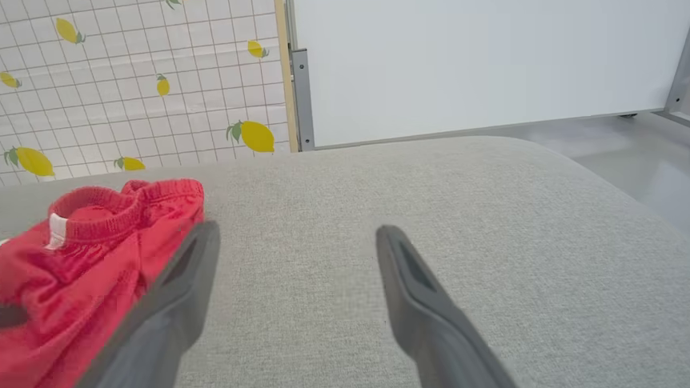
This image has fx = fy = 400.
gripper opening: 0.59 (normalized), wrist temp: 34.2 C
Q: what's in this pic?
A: A gripper's two dark fingers are open over a grey surface, with some crumpled fabric at the left and a patterned backdrop and white panel behind.
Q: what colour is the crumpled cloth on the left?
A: It's red, with a small white tag.
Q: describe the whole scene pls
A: The view looks across a grey, fabric-textured surface with a rounded far corner, and two gripper fingers reach in from the bottom. A crumpled piece of clothing lies at the left. Behind are a tile-patterned backdrop decorated with fruit and a large plain panel in a metal frame.
Q: Taking 2000 millimeters as the threshold, is the whiteboard panel at (491, 16) beyond it from the camera? (Y/N)
A: N
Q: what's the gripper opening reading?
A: The gripper opening reads 0.59 (normalized).
